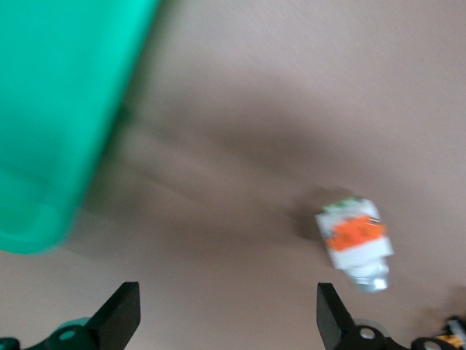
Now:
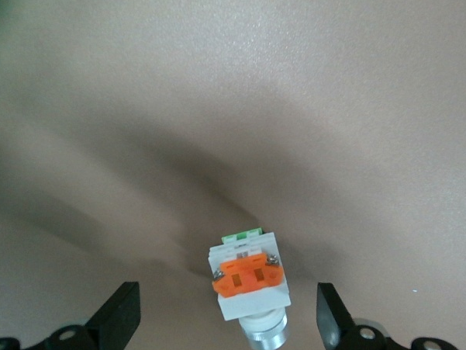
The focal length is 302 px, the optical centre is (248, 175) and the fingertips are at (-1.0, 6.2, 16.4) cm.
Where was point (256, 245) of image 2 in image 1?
[355, 209]
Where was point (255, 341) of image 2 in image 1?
[361, 284]
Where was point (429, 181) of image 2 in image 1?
out of view
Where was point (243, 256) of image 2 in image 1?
[347, 218]
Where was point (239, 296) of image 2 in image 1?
[349, 250]
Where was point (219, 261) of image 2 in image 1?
[327, 224]
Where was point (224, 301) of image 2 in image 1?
[336, 254]
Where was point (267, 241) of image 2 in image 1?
[363, 206]
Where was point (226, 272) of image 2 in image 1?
[335, 232]
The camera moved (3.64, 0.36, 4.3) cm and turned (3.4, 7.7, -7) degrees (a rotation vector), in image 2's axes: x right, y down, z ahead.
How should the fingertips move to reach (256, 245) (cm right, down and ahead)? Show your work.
In image 1: (355, 209)
Lens distortion: small
With the camera's turn undone = (355, 209) rotated by (-3.4, -7.7, 7) degrees = (306, 236)
Parallax in x = 306 − 256 = 50 px
Pixels from centre = 306 − 248 = 58 px
Depth = (focal length × move right − pixels from centre × move ahead) / parallax = (302 × 3.64 − 58 × 4.3) / 50 = (1099.28 − 249.4) / 50 = 849.88 / 50 = 17.0 cm
Right of the camera = (x − centre x) × depth / focal length = (256 − 248) × 17.0 / 302 = 0.5 cm
Down from the camera = (y − centre y) × depth / focal length = (245 − 175) × 17.0 / 302 = 3.9 cm
Offset = (right, down, depth) − fingertips = (0.5, 3.9, 17.0) − (-1.0, 6.2, 16.4) = (1.5, -2.3, 0.6) cm
Between the fingers? no
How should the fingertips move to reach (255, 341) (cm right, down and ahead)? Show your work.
In image 1: (361, 284)
Lens distortion: small
With the camera's turn undone = (361, 284) rotated by (-3.4, -7.7, 7) degrees = (304, 311)
Parallax in x = 304 − 255 = 49 px
Pixels from centre = 304 − 248 = 56 px
Depth = (focal length × move right − pixels from centre × move ahead) / parallax = (302 × 3.64 − 56 × 4.3) / 49 = (1099.28 − 240.8) / 49 = 858.48 / 49 = 17.5 cm
Right of the camera = (x − centre x) × depth / focal length = (255 − 248) × 17.5 / 302 = 0.4 cm
Down from the camera = (y − centre y) × depth / focal length = (341 − 175) × 17.5 / 302 = 9.6 cm
Offset = (right, down, depth) − fingertips = (0.4, 9.6, 17.5) − (-1.0, 6.2, 16.4) = (1.4, 3.4, 1.1) cm
Between the fingers? no
